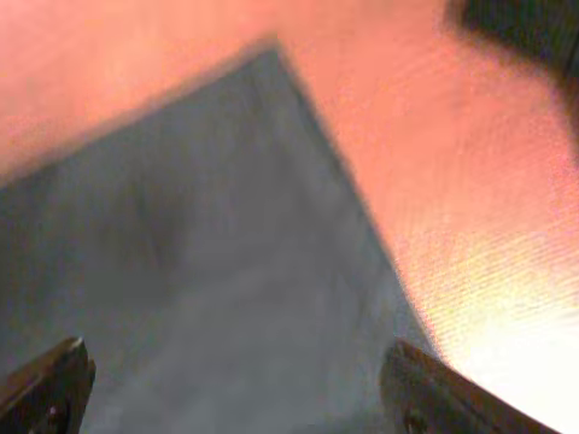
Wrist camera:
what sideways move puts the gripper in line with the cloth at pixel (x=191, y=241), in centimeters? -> left by 2.9
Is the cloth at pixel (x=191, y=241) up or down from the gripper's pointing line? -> down
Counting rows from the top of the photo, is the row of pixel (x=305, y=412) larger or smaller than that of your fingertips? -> Larger
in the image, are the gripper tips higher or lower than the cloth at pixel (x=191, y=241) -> Lower
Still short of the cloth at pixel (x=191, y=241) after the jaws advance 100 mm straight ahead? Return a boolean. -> True
